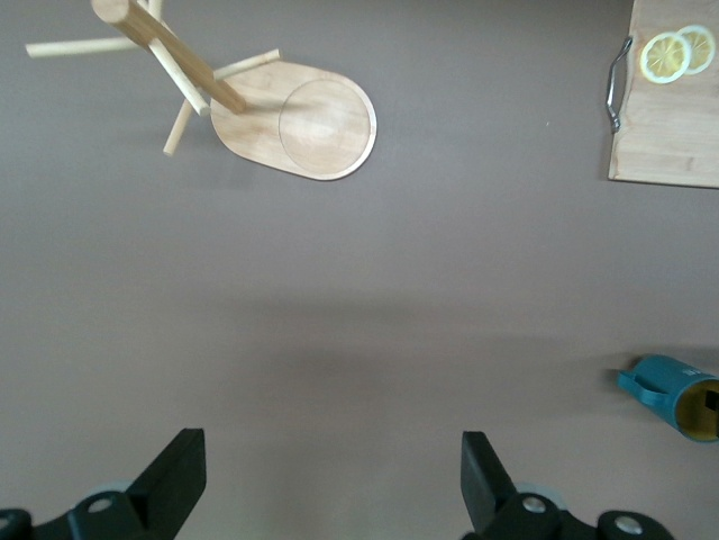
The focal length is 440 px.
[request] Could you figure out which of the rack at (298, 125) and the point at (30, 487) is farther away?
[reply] the point at (30, 487)
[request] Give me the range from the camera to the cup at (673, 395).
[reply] about 20.4 in
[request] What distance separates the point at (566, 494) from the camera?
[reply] about 25.9 in
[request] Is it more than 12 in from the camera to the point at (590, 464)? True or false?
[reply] true
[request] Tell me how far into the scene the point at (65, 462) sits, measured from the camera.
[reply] about 25.7 in
